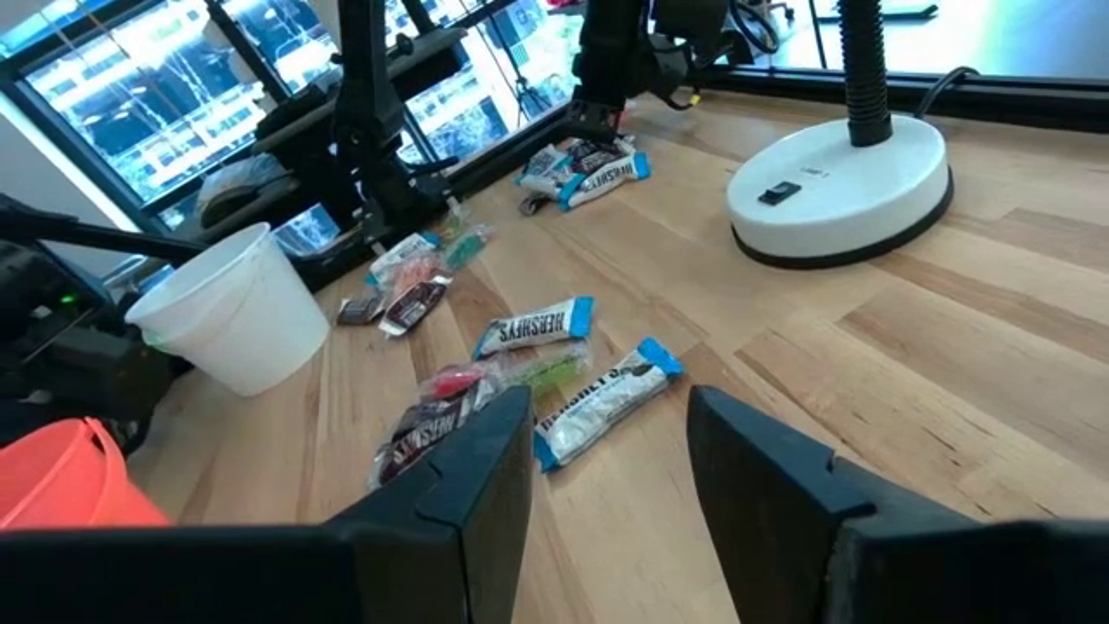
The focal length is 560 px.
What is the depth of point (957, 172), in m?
0.332
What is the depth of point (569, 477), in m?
0.282
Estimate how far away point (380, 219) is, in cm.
71.3
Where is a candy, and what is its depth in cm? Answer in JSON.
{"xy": [567, 432], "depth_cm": 29.1}
